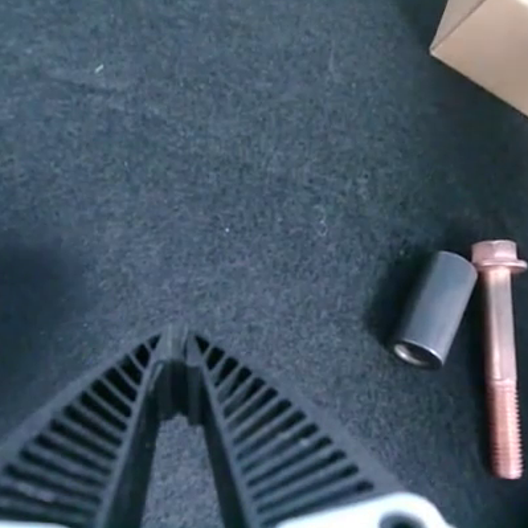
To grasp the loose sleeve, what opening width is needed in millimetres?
16 mm
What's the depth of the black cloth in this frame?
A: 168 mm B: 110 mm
A
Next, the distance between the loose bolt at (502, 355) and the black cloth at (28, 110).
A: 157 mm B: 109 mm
A
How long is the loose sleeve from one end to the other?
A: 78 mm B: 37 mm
B
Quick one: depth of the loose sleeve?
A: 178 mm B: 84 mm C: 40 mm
A
